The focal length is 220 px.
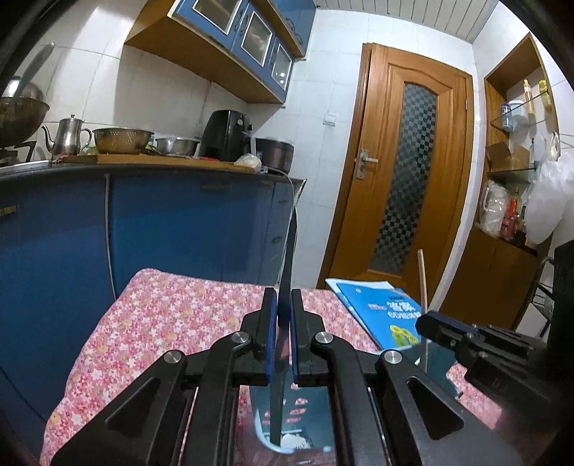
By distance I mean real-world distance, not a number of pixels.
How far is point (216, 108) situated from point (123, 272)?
1.178m

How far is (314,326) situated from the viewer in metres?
0.090

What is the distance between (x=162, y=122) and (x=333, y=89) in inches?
43.83

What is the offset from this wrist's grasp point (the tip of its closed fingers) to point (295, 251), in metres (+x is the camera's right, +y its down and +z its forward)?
(0.068, 0.055, 1.447)

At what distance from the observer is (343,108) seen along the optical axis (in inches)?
49.62

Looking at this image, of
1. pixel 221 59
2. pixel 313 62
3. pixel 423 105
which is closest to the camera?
pixel 221 59

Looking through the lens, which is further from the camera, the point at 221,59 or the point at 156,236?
the point at 221,59

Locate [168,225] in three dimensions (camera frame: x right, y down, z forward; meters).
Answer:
(-0.305, -0.036, 0.515)

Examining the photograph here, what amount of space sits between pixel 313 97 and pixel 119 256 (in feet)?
4.874

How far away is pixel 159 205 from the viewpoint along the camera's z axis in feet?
1.529

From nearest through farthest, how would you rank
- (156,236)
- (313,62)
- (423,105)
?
(156,236) < (423,105) < (313,62)

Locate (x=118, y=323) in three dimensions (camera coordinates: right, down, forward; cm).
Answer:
(-22.4, 11.2, 21.5)

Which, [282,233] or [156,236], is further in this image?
[282,233]

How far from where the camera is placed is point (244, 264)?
1021mm

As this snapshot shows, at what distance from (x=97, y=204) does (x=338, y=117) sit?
1.426 metres

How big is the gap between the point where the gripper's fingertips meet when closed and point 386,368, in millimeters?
79

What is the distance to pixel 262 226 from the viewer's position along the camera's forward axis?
1.103 m

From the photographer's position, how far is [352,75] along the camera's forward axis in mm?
1172

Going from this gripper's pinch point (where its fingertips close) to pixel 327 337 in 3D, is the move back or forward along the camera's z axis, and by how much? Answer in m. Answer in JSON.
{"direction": "back", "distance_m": 0.052}

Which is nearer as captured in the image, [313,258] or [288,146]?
[288,146]

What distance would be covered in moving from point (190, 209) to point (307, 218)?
3.326 feet

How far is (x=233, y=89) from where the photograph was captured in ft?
3.772

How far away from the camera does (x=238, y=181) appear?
782mm

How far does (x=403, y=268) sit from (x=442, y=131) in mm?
972

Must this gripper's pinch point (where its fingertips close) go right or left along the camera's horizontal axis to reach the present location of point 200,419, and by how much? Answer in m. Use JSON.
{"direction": "left", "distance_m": 0.022}

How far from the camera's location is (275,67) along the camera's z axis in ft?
3.504

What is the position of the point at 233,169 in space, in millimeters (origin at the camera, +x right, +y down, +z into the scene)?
(-173, -228, 683)
